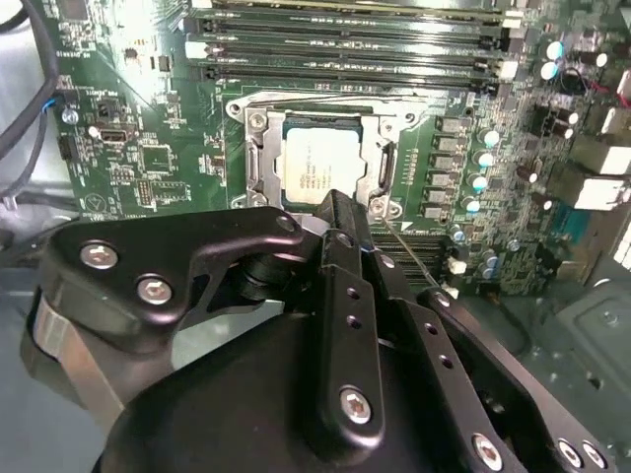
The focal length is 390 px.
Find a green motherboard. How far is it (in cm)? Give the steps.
Location: (444, 112)
Edge pixels: (59, 146), (623, 146)
Size in pixels = 623 - 59 = 564 px
Physical size ≈ 30.2 cm
Depth = focal length · physical size / size in pixels = 390 · 30.2 / 564 = 20.9 cm
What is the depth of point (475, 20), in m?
0.19
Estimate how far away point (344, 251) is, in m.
0.12
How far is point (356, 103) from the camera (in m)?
0.21
